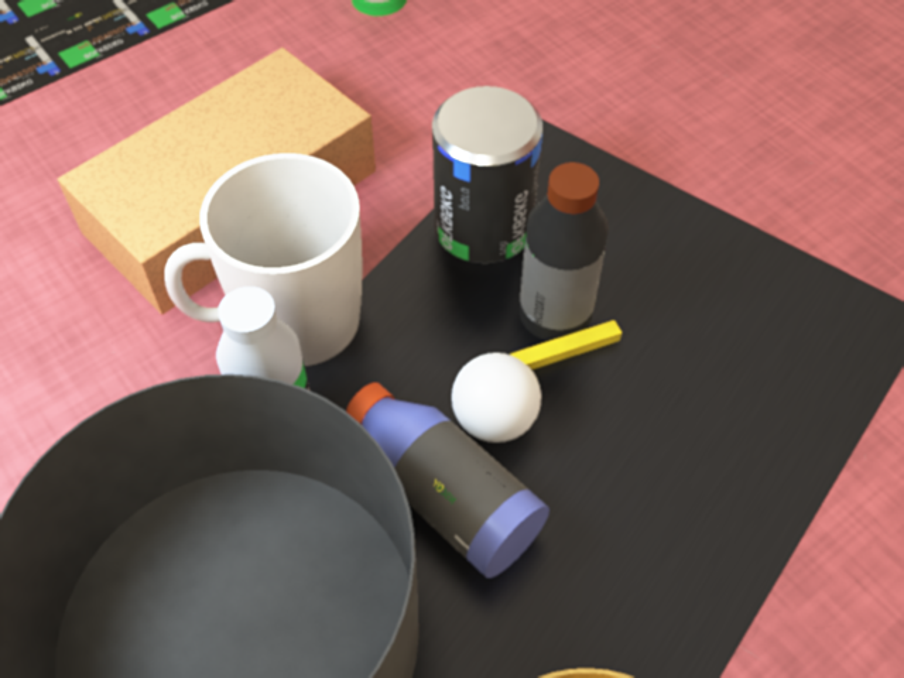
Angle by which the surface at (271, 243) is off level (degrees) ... 85
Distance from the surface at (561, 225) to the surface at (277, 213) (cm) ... 20
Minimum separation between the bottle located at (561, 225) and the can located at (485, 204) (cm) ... 3
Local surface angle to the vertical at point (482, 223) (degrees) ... 0
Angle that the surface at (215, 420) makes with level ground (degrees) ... 90
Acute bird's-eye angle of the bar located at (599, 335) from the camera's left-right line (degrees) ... 21
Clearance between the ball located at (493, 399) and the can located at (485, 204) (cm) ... 10
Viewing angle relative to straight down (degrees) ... 34
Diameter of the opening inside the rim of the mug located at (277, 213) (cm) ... 9
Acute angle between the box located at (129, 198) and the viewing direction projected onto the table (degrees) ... 46
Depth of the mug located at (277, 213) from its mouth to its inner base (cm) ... 11
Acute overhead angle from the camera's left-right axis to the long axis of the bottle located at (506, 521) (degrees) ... 45
